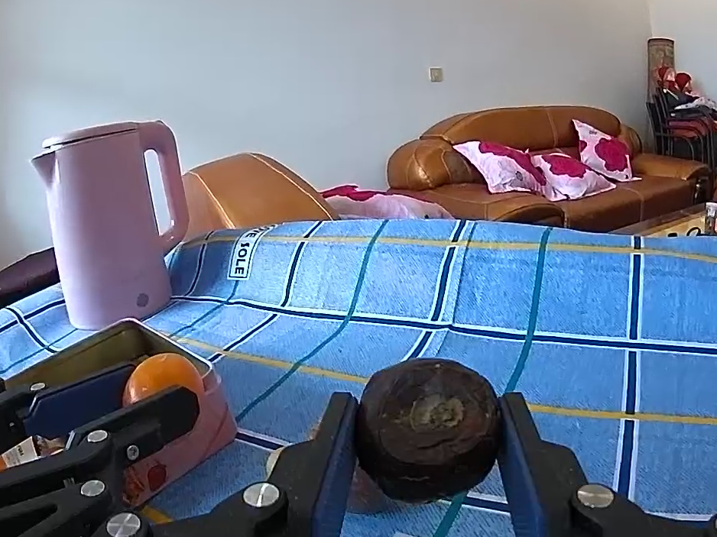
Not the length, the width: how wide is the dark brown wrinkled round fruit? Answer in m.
0.034

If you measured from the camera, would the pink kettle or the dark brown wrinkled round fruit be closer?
dark brown wrinkled round fruit

